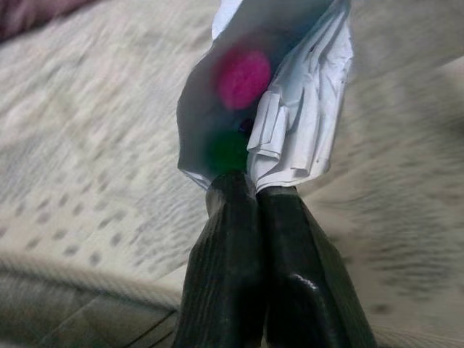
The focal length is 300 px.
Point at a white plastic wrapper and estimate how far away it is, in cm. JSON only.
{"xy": [303, 35], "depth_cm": 9.8}
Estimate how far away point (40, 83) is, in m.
0.346
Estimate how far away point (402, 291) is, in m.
0.169
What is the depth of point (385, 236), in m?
0.194
